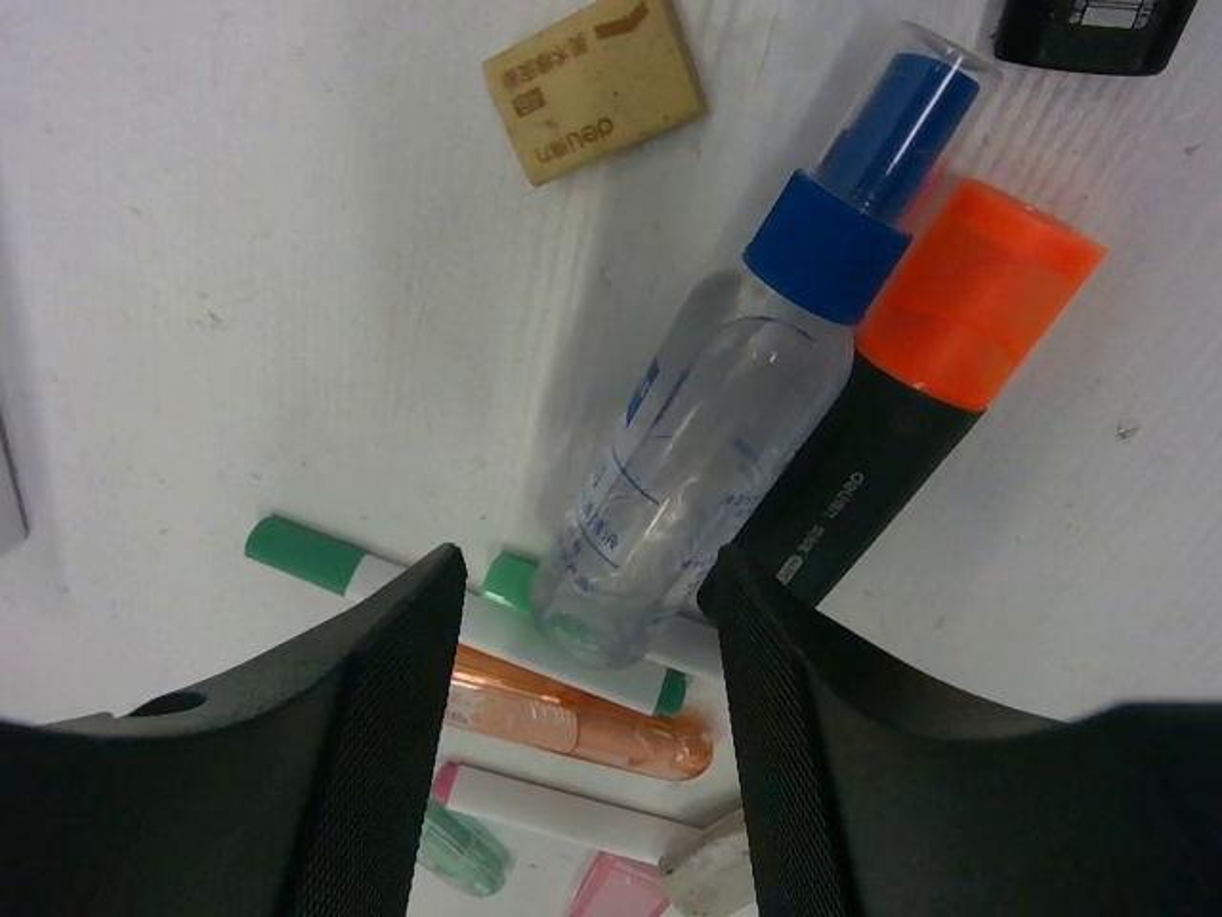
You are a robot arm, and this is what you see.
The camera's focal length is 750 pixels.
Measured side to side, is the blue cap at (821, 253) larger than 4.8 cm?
no
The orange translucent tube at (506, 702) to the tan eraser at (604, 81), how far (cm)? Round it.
15
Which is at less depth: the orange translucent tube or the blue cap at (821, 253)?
blue cap
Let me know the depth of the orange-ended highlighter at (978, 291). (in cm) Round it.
12
